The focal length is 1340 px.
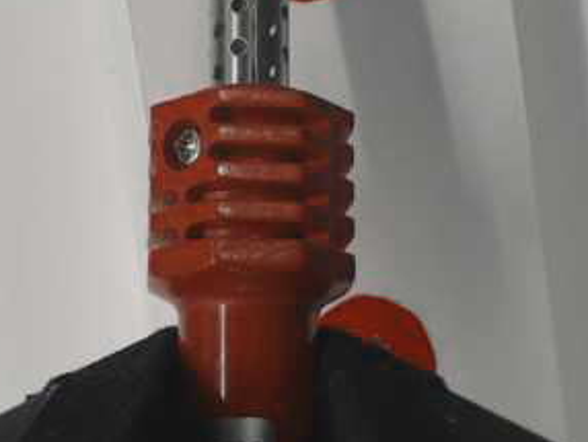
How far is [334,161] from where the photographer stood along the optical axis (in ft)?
0.509

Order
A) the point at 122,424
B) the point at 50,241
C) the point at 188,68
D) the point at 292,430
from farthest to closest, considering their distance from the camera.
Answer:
the point at 50,241, the point at 188,68, the point at 292,430, the point at 122,424

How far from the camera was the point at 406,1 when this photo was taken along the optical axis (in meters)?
0.200

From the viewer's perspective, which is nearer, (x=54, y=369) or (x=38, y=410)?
(x=38, y=410)

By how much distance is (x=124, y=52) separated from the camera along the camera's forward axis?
0.729 feet

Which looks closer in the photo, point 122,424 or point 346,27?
point 122,424

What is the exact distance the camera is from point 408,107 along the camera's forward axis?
200mm

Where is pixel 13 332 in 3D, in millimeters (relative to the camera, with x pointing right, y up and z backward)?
(-47, -19, -223)

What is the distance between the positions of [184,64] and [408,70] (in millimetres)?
33

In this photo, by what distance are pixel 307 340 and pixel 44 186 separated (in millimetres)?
86

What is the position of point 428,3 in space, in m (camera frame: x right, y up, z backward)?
(0.020, 0.032, -0.200)

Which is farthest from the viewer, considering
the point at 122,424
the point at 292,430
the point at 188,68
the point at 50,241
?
the point at 50,241

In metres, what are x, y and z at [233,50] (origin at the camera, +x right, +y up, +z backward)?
(-0.007, 0.020, -0.156)

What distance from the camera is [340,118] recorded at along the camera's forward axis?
156mm

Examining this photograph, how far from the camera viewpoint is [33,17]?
222 millimetres

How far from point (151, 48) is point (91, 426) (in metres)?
0.100

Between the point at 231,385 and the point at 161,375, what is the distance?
0.043ft

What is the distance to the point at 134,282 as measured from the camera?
22.3 centimetres

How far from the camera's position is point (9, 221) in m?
0.223

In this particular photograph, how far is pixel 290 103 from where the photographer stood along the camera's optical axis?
0.494ft

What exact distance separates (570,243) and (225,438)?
9.7 centimetres

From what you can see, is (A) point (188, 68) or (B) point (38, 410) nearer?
(B) point (38, 410)
